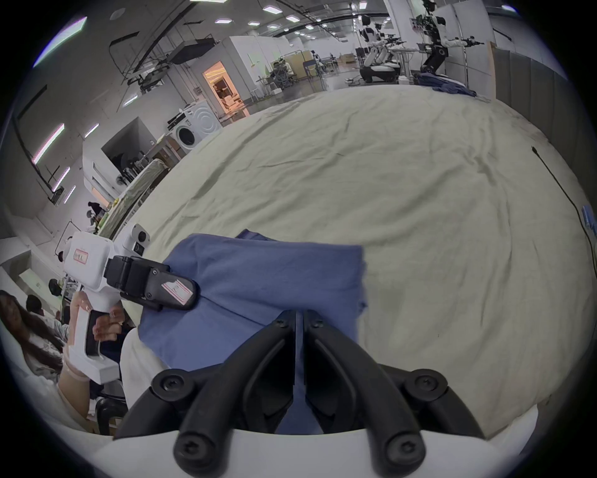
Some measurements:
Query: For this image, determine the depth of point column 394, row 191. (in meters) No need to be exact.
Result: 0.20 m
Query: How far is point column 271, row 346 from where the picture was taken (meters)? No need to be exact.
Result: 0.07 m
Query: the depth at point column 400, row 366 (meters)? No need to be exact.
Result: 0.10 m
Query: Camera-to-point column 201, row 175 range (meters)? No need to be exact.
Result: 0.49 m
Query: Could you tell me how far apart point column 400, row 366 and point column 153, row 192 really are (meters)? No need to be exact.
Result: 1.17 m
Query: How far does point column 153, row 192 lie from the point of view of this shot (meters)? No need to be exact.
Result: 0.75 m
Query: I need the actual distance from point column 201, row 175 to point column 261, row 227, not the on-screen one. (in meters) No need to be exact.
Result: 0.40 m
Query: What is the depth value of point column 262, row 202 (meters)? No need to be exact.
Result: 0.27 m
